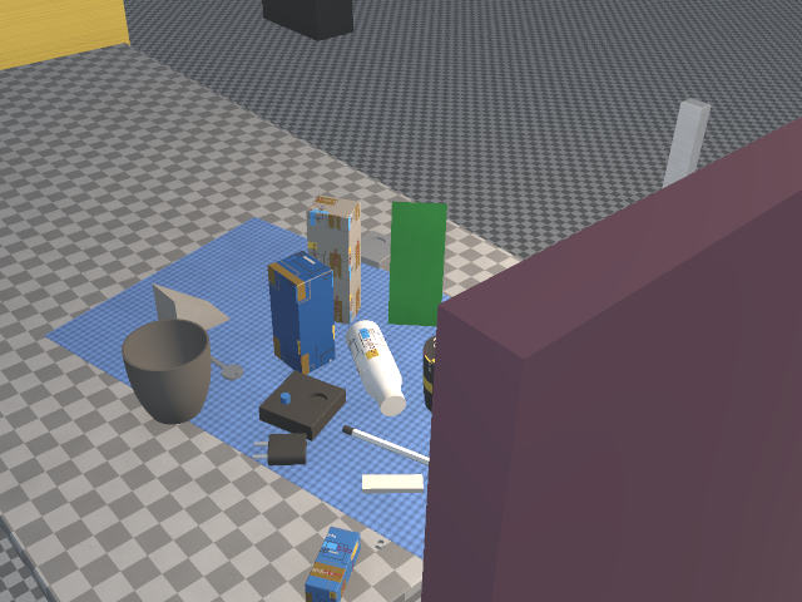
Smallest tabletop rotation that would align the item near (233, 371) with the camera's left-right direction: 42°
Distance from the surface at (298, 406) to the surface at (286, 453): 6.9 cm
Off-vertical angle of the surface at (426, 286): 14°
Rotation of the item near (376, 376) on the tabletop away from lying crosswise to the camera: 73°
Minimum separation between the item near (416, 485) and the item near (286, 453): 6.2 cm
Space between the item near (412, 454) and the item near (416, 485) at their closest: 1.7 cm
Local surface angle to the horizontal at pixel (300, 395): 1°
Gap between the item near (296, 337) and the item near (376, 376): 1.6 cm
